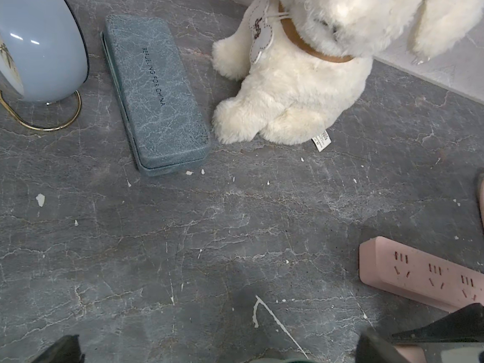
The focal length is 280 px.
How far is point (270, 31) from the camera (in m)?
0.233
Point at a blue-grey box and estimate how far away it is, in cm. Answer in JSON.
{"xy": [166, 129], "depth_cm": 25.2}
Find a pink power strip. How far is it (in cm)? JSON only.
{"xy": [396, 268], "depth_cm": 27.9}
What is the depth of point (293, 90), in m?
0.256
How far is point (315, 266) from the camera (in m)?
0.284
